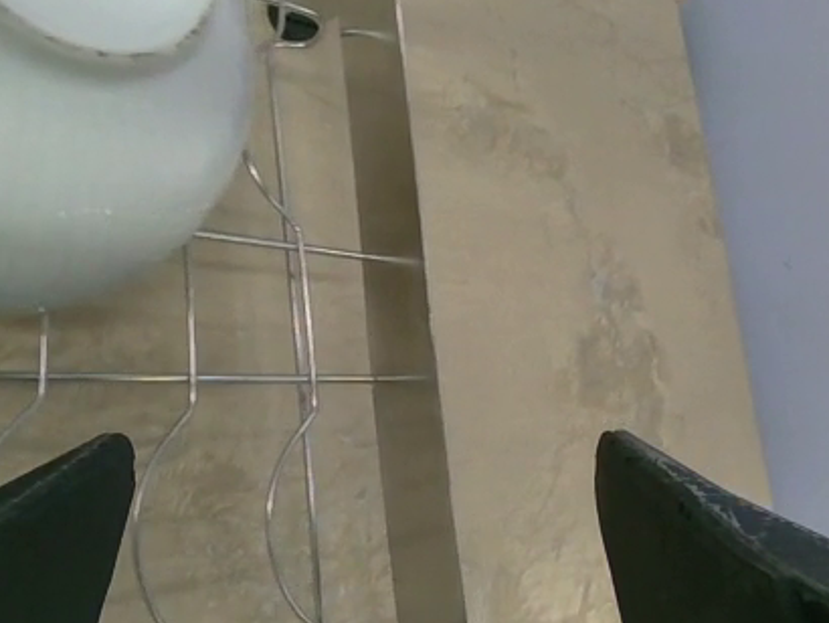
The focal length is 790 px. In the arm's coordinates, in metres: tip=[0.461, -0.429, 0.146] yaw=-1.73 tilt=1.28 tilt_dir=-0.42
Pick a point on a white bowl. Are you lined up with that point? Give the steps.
White bowl: pixel (3, 49)
Spot straight below the gripper: (114, 508)
Error right in the picture: about -0.072 m
Error up in the picture: about 0.056 m
Picture right, in the arm's axes = (cos(yaw), sin(yaw)) = (cos(-1.73), sin(-1.73)) = (-0.159, -0.987)
Picture up, in the arm's axes = (-sin(yaw), cos(yaw)) = (0.987, -0.159)
Move = error right * picture right + error up * picture up = -0.072 * (-0.159, -0.987) + 0.056 * (0.987, -0.159) = (0.067, 0.062) m
New position = tip + move = (0.461, -0.429) + (0.067, 0.062) = (0.528, -0.367) m
Length of the move = sqrt(0.067^2 + 0.062^2) = 0.091 m
Lined up (within 0.02 m)? 0.091 >= 0.02, so no
